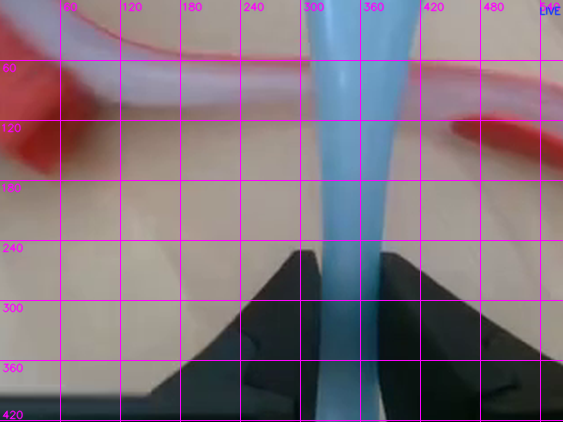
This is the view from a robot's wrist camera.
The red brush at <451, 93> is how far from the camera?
I'd say 168 mm.

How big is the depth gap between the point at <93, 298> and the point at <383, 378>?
Depth difference is 88 mm.

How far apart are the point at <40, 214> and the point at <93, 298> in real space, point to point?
About 34 mm.

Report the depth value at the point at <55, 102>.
About 168 mm from the camera.

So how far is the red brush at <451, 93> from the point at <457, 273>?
Roughly 53 mm.

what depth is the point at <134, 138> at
Estimated at 191 mm.

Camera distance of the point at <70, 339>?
185 mm or so.

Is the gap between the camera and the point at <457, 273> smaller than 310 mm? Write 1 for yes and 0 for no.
1

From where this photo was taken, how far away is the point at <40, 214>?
Somewhere near 192 mm.

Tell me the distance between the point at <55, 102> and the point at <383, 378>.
124 mm or so.

